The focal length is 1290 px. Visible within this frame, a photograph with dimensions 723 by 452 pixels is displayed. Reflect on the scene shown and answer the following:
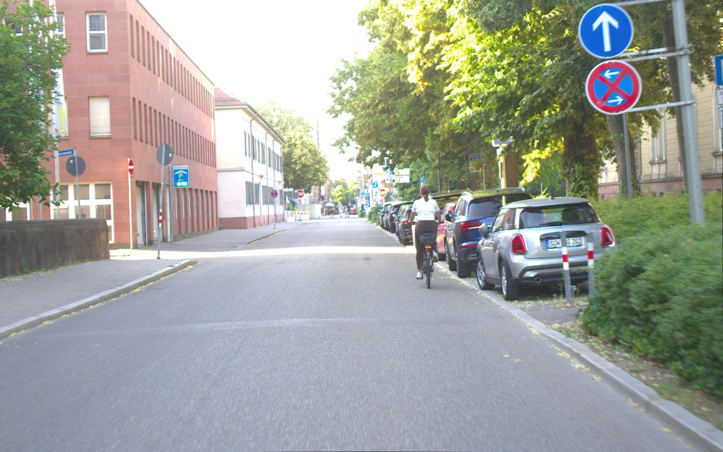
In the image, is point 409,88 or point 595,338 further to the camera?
point 409,88

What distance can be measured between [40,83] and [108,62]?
64.5 ft

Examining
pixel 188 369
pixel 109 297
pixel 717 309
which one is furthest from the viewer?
pixel 109 297

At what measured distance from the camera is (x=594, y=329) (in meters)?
13.2

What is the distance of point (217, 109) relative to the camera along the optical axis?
250 ft

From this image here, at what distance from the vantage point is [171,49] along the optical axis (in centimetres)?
5525

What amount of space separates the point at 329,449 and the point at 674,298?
160 inches

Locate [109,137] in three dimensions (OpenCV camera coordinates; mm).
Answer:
(-8950, -2994, 46269)

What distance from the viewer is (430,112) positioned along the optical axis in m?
50.9

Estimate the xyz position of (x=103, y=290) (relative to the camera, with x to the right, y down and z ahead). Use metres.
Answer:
(-4.71, 1.25, 23.75)

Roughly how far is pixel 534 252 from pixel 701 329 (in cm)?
870

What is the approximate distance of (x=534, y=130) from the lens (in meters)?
35.4

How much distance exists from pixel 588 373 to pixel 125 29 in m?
37.2

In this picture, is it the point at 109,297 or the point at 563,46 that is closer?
the point at 109,297

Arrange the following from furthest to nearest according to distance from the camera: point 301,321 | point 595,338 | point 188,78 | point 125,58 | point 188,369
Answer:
point 188,78 → point 125,58 → point 301,321 → point 595,338 → point 188,369

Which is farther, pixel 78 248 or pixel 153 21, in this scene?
pixel 153 21

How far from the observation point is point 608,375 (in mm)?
10931

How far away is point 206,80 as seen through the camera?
231 ft

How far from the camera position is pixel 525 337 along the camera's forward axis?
1431cm

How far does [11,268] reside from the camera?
25.8 m

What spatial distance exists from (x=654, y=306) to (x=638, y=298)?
0.81 meters

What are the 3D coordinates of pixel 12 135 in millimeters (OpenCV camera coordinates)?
(-7177, -1778, 26720)

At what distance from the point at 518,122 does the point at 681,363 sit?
25.8m
